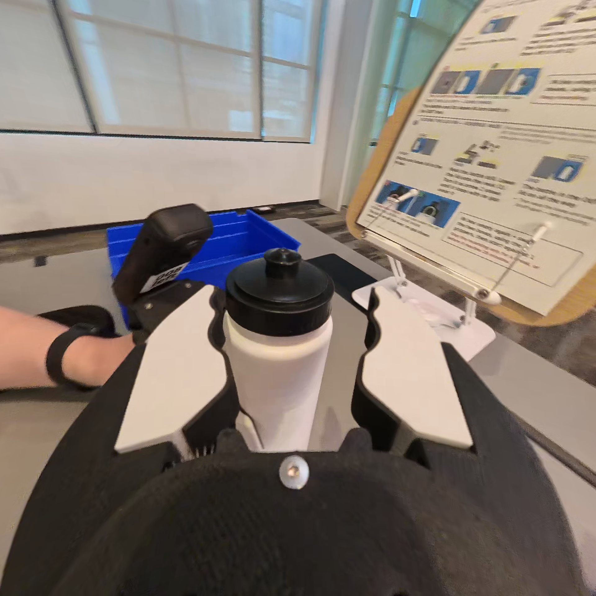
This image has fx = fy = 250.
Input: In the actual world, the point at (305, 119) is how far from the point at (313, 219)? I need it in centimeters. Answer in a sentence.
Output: The actual distance between the point at (305, 119) and the point at (313, 219) is close to 120 centimeters.
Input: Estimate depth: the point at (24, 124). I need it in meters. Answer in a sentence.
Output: Seen from the camera, the point at (24, 124) lies at a depth of 1.84 meters.
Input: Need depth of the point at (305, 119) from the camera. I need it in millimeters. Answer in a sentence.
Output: From the lens, the point at (305, 119) is about 3033 millimeters away.
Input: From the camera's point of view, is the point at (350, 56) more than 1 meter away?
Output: yes
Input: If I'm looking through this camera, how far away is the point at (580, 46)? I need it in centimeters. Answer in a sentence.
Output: From where the picture was taken, the point at (580, 46) is about 26 centimeters away.
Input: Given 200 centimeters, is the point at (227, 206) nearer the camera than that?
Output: no
